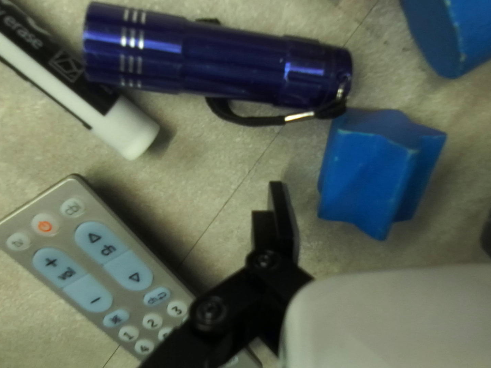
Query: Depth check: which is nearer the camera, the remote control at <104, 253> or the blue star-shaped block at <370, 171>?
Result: The blue star-shaped block.
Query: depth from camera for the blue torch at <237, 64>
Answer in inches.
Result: Around 4.6 in.
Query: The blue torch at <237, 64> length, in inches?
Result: Around 3.3 in.
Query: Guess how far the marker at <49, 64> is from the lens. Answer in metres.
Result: Around 0.117 m.
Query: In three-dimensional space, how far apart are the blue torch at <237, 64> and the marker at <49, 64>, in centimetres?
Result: Around 6.0 cm.
